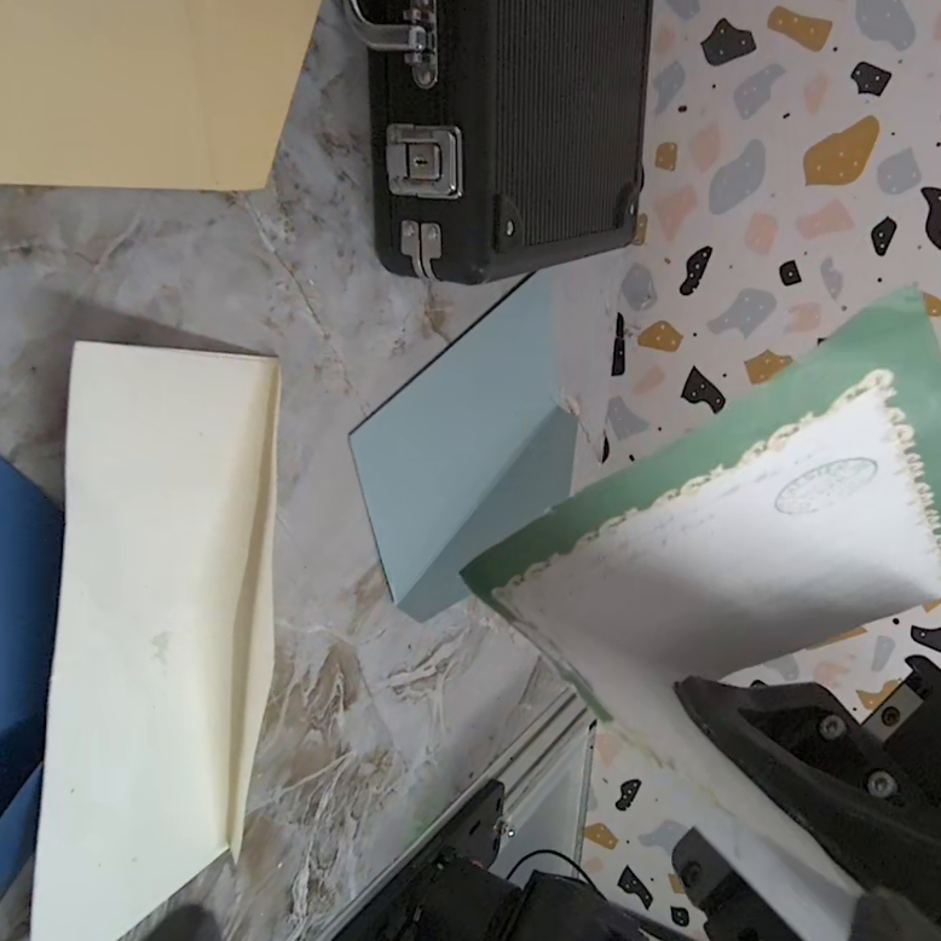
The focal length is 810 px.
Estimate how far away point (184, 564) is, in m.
0.318
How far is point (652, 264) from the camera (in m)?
0.716
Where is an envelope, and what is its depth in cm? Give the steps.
Pixel: (163, 607)
Opposite edges: (143, 916), (184, 349)
Apparent size = sqrt((184 - 143)^2 + (916 - 349)^2) = 568 px
Actual size ≈ 22.0 cm
Depth = focal length * actual size / apparent size = 810 * 22.0 / 568 = 31.4 cm
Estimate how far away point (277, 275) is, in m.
0.346
